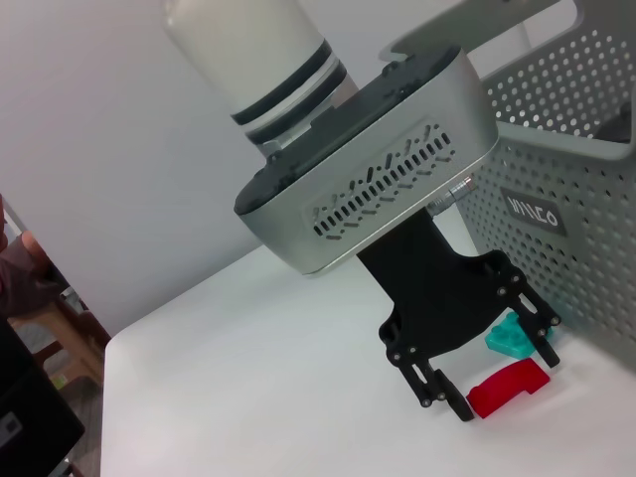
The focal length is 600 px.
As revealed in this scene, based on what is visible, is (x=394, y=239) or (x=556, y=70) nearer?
(x=394, y=239)

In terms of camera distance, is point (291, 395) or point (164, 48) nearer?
point (291, 395)

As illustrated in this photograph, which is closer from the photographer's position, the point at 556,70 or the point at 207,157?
the point at 556,70

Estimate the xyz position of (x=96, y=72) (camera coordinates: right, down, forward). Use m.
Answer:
(-0.245, -0.184, 0.656)

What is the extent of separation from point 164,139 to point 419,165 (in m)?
0.53

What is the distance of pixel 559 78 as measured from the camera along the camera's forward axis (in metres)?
0.50

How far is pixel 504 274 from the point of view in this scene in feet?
1.03

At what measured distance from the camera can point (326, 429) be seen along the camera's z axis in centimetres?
41.7

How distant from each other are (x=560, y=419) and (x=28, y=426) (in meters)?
0.63

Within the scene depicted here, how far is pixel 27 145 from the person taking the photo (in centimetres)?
66.4

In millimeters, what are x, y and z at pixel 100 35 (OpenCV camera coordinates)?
(-237, -219, 644)

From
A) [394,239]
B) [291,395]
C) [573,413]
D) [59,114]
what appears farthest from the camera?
[59,114]

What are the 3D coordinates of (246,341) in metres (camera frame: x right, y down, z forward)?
(-0.073, 0.094, 0.571)

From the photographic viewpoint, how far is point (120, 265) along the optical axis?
2.421 ft

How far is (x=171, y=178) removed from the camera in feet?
2.36

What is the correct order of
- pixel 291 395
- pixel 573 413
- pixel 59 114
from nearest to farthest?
1. pixel 573 413
2. pixel 291 395
3. pixel 59 114

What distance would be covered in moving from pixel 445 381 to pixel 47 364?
2442 millimetres

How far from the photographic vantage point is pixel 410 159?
0.23 metres

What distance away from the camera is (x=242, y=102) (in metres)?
0.26

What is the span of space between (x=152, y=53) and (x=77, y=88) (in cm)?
9.0

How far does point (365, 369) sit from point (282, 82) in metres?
0.26

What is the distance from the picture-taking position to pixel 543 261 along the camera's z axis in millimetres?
362

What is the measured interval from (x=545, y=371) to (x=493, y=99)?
229 millimetres
